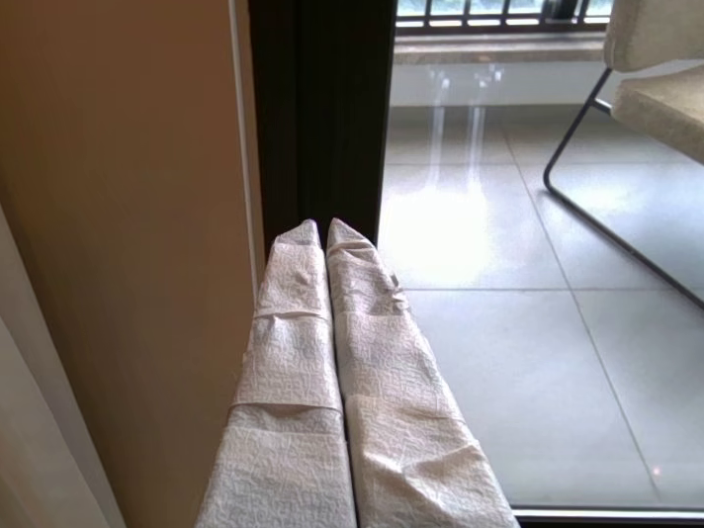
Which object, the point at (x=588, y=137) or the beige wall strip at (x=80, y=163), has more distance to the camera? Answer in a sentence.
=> The point at (x=588, y=137) lies farther out.
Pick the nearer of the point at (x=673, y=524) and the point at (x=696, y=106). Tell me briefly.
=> Going with the point at (x=673, y=524).
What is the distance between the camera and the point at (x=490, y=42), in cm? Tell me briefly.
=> Estimated at 211.8 cm.
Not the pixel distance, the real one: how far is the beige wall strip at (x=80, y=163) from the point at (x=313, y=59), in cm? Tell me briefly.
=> Somewhere around 22.2 cm.
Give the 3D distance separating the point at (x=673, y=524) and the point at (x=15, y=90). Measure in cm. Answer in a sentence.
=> I get 121.6 cm.
